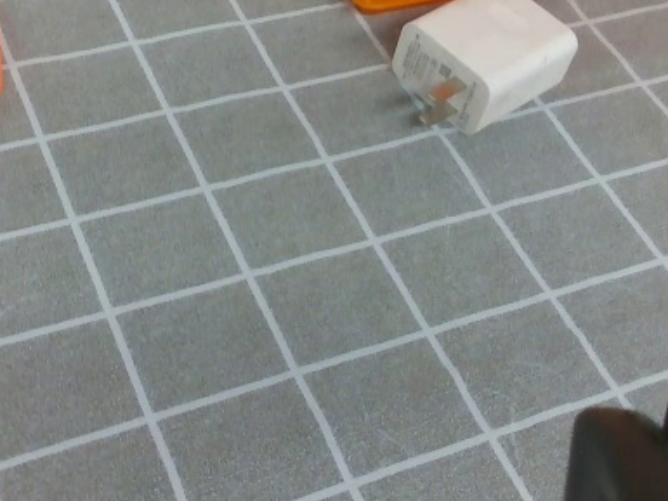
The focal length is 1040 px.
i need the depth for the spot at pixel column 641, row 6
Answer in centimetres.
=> Looks like 48.7 centimetres.
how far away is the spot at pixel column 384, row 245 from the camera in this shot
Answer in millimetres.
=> The depth is 375 millimetres.
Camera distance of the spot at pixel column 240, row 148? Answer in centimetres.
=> Roughly 39.1 centimetres.
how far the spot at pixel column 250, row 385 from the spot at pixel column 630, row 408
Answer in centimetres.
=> It comes to 12.4 centimetres.
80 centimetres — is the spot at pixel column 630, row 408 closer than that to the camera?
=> Yes.
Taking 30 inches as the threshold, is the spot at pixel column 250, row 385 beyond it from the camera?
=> No.
